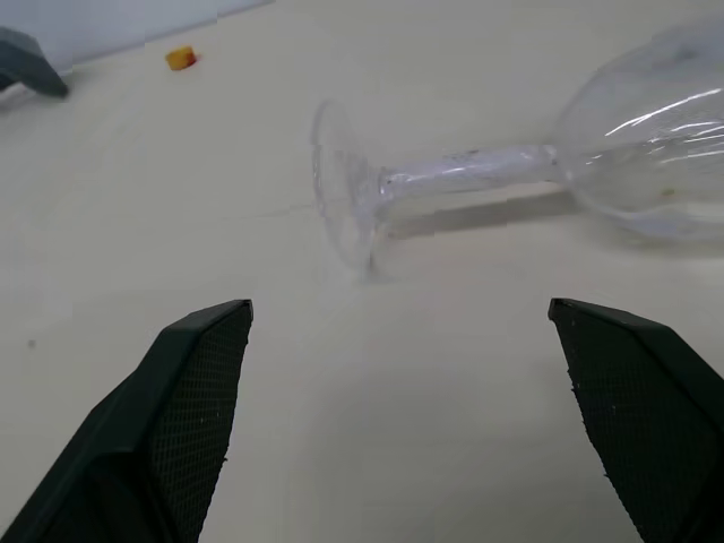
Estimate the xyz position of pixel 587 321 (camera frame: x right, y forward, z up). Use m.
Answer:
(0.046, 0.088, -0.010)

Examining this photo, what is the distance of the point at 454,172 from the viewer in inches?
7.59

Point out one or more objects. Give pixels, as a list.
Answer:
- wine glass [487,170]

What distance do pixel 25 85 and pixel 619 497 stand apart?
0.627 meters

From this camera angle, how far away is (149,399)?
6.1 cm

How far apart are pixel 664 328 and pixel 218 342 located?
78 mm

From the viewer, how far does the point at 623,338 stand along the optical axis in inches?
3.00

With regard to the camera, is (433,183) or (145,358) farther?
(433,183)

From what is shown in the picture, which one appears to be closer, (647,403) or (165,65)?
(647,403)

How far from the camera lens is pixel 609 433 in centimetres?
8.0

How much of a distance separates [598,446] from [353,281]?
0.435 feet

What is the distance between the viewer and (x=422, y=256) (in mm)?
203

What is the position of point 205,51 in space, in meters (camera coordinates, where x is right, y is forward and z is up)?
(-0.167, 0.490, 0.245)

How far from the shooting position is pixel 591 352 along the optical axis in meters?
0.086

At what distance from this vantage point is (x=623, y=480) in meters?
0.075

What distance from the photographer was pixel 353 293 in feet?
0.650

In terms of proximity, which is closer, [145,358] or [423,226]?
[145,358]
